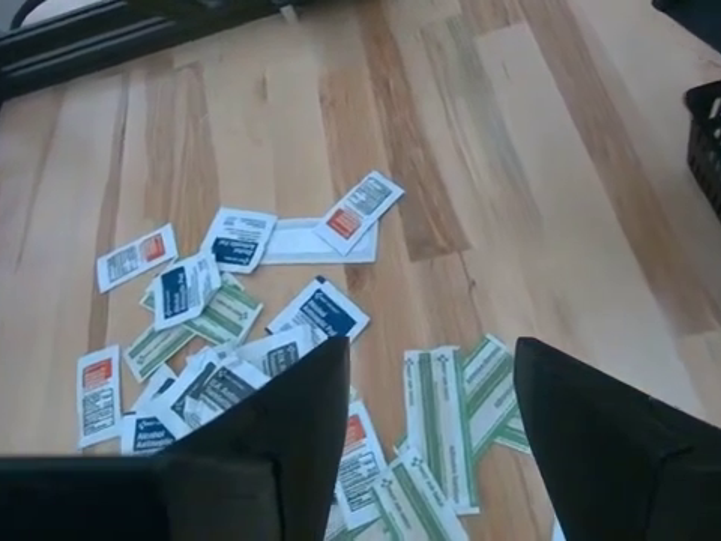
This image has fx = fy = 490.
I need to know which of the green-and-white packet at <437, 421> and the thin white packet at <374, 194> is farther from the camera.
The thin white packet is further.
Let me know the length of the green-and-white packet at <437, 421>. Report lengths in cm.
Probably 7.5 centimeters.
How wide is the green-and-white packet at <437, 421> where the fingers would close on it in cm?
I'd estimate 3.4 centimeters.
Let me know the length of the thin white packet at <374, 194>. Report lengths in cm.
About 6.2 centimeters, I think.
